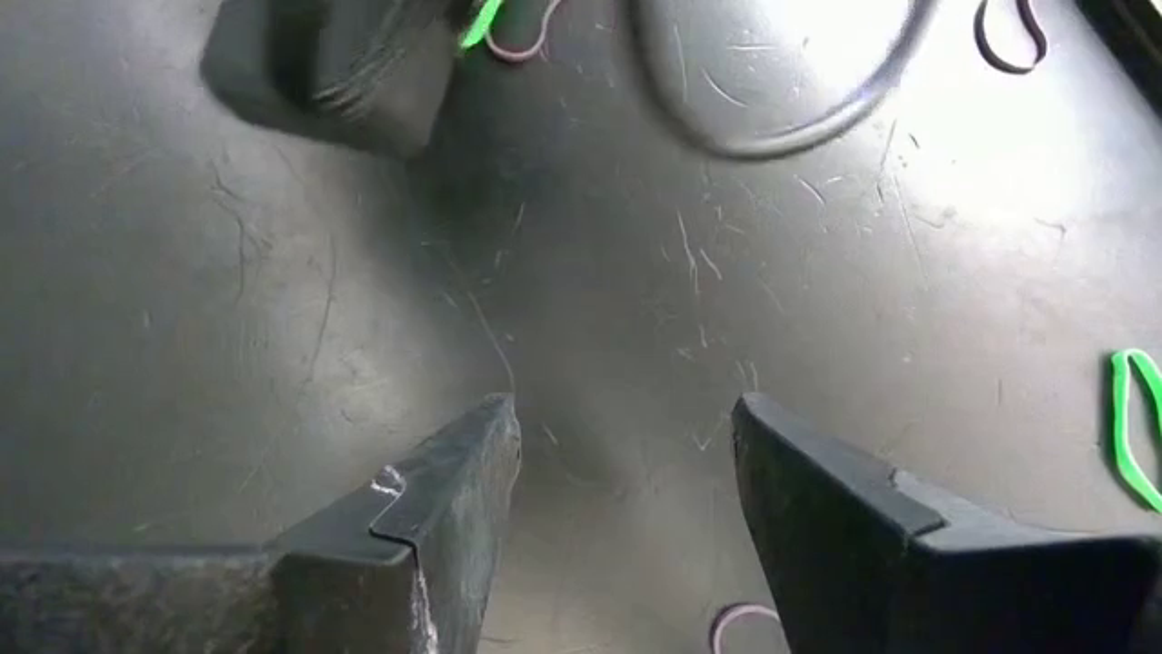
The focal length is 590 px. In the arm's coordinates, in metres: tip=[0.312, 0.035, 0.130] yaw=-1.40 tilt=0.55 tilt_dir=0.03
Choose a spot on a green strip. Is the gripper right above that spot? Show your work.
Green strip: pixel (1128, 356)
Going straight down, the gripper lands at: (576, 431)
Gap right in the picture ≈ 0.273 m
Gap up in the picture ≈ 0.036 m
Picture right, in the arm's axes = (cos(yaw), sin(yaw)) = (cos(-1.40), sin(-1.40)) = (0.170, -0.985)
Picture up, in the arm's axes = (-sin(yaw), cos(yaw)) = (0.985, 0.170)
Move = gap right * picture right + gap up * picture up = 0.273 * (0.170, -0.985) + 0.036 * (0.985, 0.170) = (0.082, -0.263) m
Target = tip + move = (0.312, 0.035) + (0.082, -0.263) = (0.394, -0.228) m
Length of the move = sqrt(0.082^2 + (-0.263)^2) = 0.275 m
Lined up (within 0.02 m)? 0.275 >= 0.02, so no
